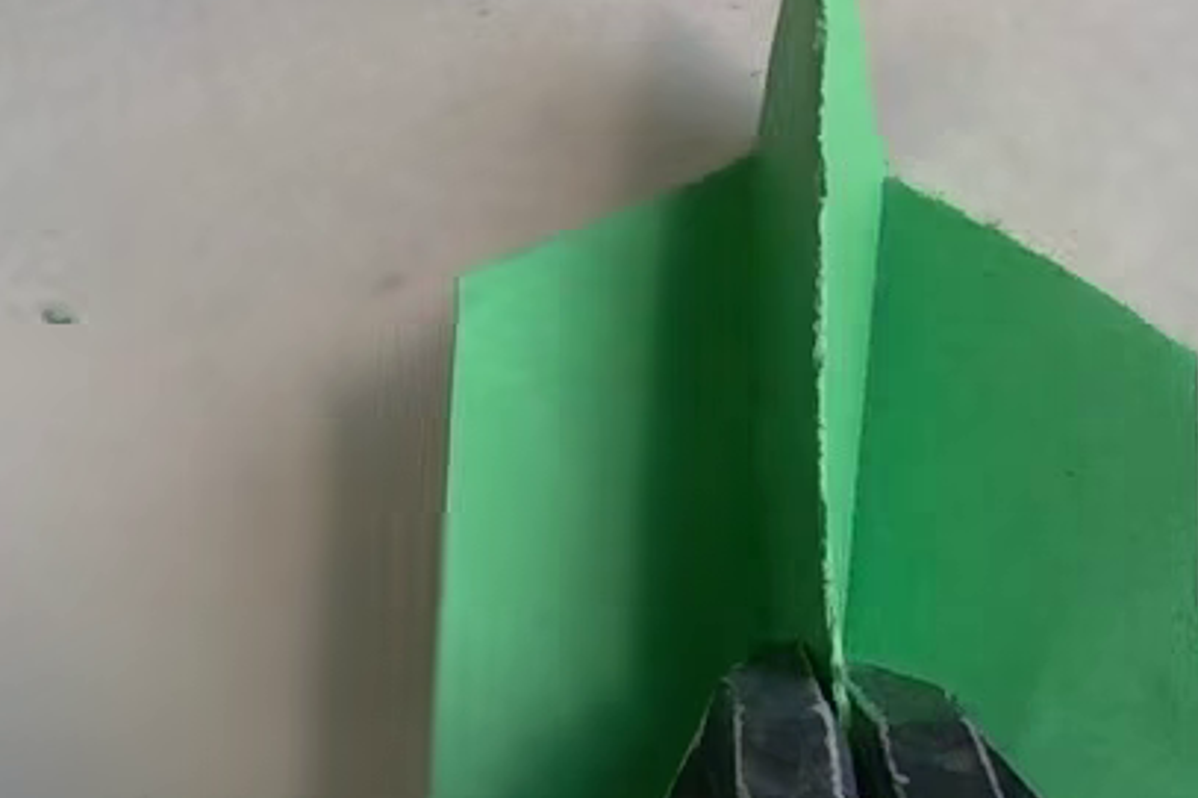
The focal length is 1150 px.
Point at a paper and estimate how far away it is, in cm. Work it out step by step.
Pixel: (972, 484)
Endpoints: (450, 486), (1197, 462)
Apparent size = sqrt((1197 - 450)^2 + (486 - 462)^2) = 747 px
Physical size: about 8.1 cm
Depth = focal length * physical size / apparent size = 1150 * 8.1 / 747 = 12.5 cm
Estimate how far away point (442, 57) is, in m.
0.17
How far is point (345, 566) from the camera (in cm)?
12.5
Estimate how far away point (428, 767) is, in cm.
11.2
